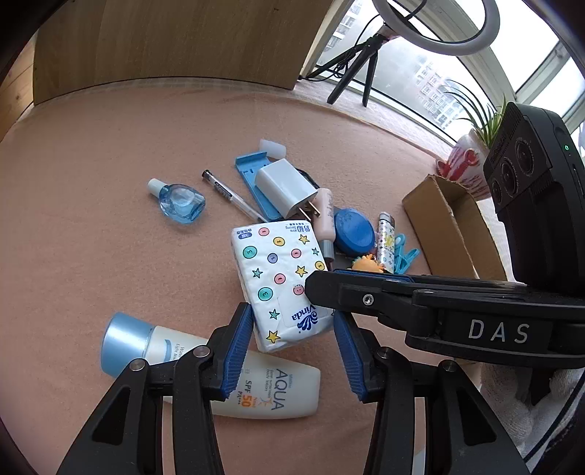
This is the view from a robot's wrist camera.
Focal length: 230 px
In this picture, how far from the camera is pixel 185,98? Estimated at 23.3 centimetres.
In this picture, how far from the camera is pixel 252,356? Estimated at 12.6 centimetres.
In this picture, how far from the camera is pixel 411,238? Estimated at 27.0 centimetres.
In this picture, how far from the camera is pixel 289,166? Estimated at 19.5 centimetres.
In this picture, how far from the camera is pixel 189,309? Estimated at 14.1 centimetres.
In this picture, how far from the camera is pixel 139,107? Estimated at 19.9 centimetres.
